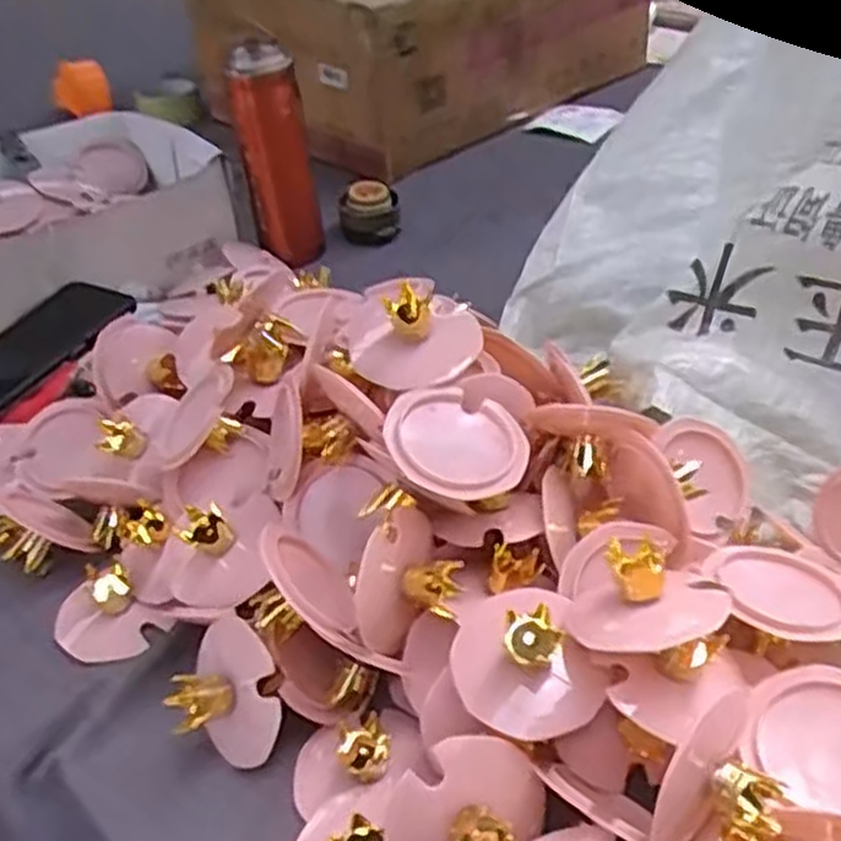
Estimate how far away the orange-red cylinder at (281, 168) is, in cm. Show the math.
Opposite edges: (254, 39), (294, 268)
Real size ≈ 23.2 cm
Size in pixels = √((294 − 254)² + (268 − 39)²) = 232 px
Focal length ≈ 890 px
Depth = focal length × real size / size in pixels = 890 × 23.2 / 232 = 89.0 cm
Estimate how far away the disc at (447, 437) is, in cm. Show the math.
Opposite edges: (384, 444), (529, 444)
Real size ≈ 7.7 cm
Size in pixels = 529 − 384 = 145 px
Depth = focal length × real size / size in pixels = 890 × 7.7 / 145 = 47.3 cm
